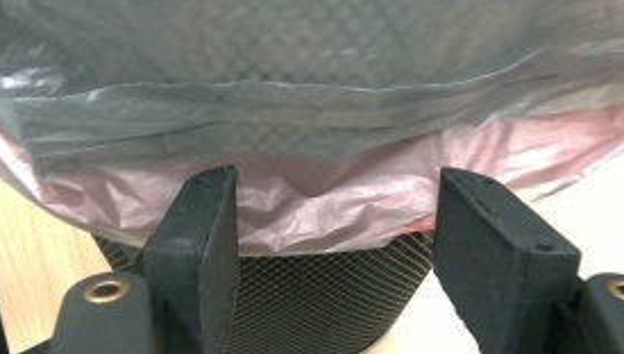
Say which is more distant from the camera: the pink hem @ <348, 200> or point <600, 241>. point <600, 241>
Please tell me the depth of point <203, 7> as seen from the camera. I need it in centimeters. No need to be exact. approx. 8 cm
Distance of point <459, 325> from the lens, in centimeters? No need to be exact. approx. 29 cm
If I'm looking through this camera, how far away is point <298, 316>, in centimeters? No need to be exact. approx. 21 cm
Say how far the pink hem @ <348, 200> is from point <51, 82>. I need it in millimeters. approx. 59 mm
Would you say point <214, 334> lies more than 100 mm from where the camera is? no
